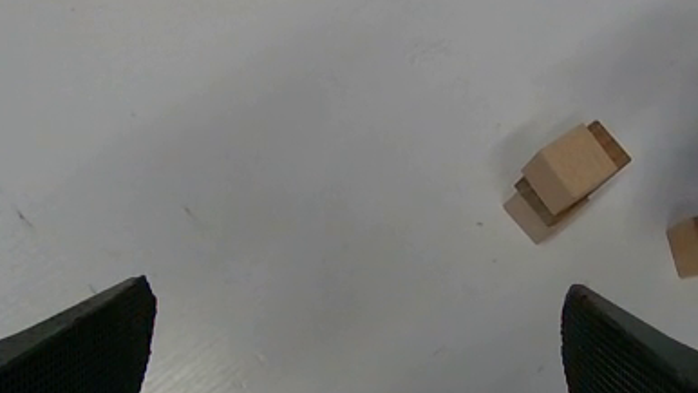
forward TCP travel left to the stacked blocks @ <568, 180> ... 151 mm.
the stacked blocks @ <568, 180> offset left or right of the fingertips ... 95 mm right.
